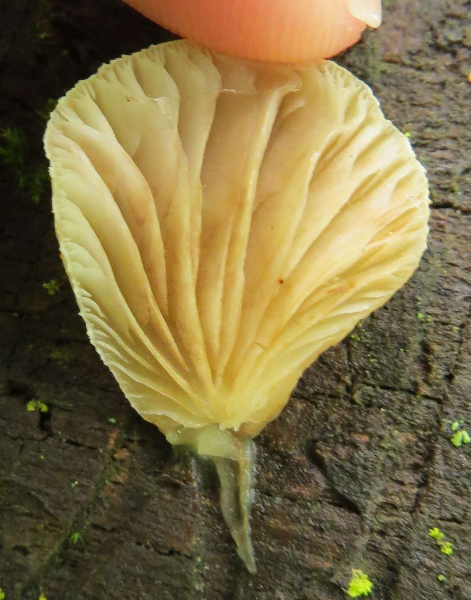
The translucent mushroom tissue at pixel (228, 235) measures 2 cm across.
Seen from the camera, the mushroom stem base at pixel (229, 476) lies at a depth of 4 cm.
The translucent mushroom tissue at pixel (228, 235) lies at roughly 4 cm from the camera.
